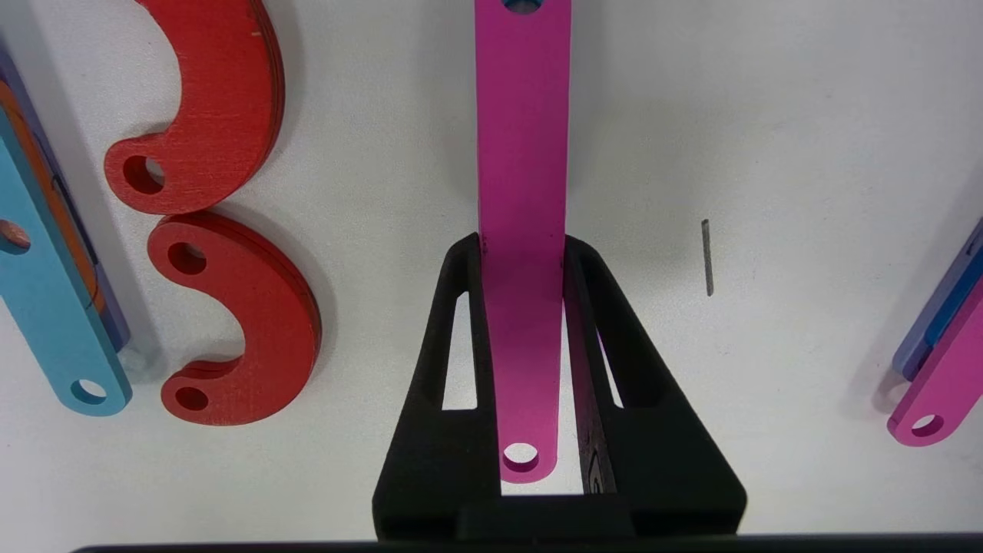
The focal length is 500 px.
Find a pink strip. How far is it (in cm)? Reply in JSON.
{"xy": [522, 153], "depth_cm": 10.7}
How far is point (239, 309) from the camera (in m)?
0.137
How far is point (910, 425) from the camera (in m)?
0.156
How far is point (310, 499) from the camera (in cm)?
18.6
